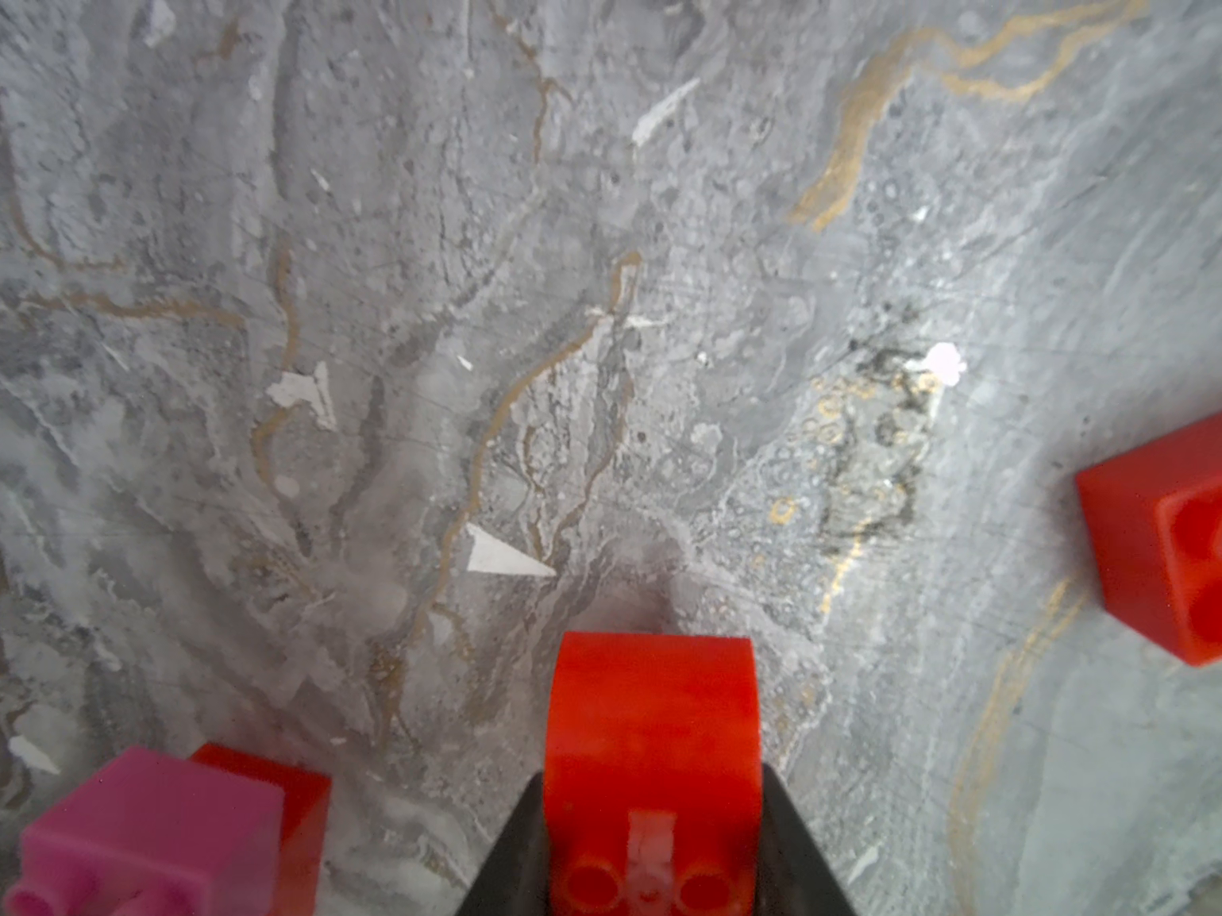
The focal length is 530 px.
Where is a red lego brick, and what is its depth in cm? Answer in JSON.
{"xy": [650, 779], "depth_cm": 7.7}
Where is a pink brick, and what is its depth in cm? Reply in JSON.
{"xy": [152, 855], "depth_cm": 8.9}
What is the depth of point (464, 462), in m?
0.106
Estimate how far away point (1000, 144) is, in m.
0.089
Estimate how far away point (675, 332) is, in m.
0.098
